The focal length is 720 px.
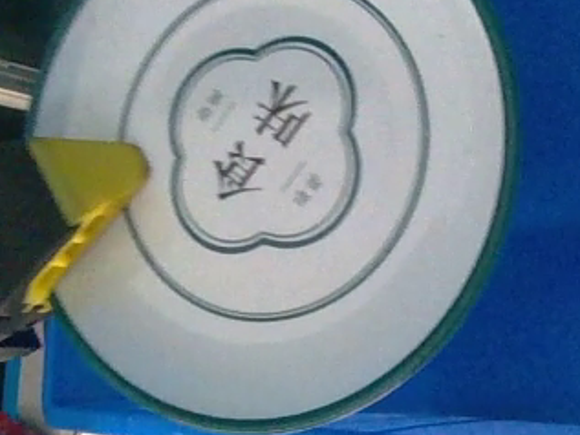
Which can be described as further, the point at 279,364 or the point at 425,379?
the point at 425,379

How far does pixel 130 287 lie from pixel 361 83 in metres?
0.11

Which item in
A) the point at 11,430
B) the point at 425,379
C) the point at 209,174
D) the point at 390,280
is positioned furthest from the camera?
the point at 11,430

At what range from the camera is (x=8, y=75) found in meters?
0.82

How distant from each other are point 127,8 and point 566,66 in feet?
0.55

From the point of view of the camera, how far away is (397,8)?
0.22 m

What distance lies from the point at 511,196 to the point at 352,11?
82 millimetres

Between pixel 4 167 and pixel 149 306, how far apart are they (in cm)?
6.7

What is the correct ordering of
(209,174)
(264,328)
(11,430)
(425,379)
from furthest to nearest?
(11,430)
(425,379)
(209,174)
(264,328)

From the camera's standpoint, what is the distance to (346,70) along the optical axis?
0.23 m

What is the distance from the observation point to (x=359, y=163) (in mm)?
225

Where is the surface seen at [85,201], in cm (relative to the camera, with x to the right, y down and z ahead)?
(-6.8, -0.5, 24.4)

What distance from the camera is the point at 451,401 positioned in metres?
0.30

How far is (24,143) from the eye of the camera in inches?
9.69

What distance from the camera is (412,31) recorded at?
21.4 centimetres

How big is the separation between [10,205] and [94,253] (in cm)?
3.5

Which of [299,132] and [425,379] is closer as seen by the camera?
[299,132]

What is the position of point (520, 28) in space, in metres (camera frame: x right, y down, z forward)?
(0.097, -0.079, 0.295)

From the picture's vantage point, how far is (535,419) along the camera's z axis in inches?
10.48

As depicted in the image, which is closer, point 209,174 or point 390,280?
point 390,280

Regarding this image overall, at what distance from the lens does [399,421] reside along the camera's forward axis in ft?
0.91

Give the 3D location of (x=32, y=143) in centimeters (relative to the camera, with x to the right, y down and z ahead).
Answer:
(-8.6, -2.5, 24.6)

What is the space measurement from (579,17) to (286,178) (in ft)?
0.45
